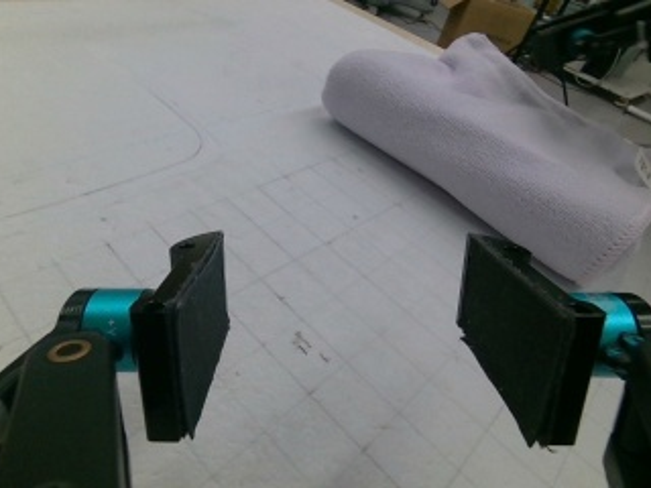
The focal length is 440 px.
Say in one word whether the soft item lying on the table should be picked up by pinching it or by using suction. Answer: Pinching
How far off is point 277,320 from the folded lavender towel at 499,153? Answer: 5.8 in.
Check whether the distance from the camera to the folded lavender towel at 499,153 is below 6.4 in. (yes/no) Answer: No.
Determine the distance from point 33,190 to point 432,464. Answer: 7.3 in.
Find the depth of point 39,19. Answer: 11.8 in.
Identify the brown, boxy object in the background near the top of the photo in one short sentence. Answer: It is a cardboard box.
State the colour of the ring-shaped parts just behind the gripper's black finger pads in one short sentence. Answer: They are teal.
